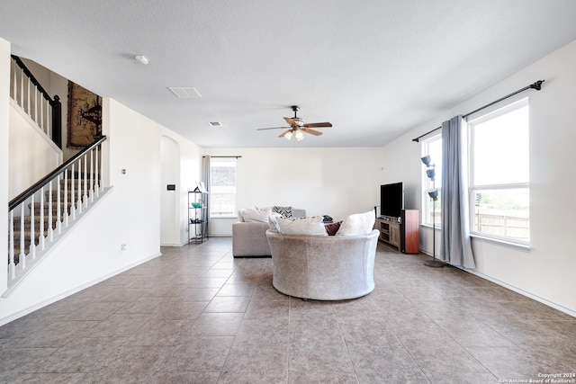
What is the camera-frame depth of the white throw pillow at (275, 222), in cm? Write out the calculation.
Opposite edges: (274, 212), (274, 232)
True size across the view ≈ 24.4 cm
Apparent size = 232 - 212 = 20 px
Focal length ≈ 240 px
Distance = focal length · true size / apparent size = 240 · 24.4 / 20 = 292.8 cm
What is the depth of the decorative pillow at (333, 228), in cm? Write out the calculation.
Opposite edges: (324, 225), (340, 225)
True size across the view ≈ 19.6 cm
Apparent size = 340 - 324 = 16 px
Distance = focal length · true size / apparent size = 240 · 19.6 / 16 = 294.0 cm
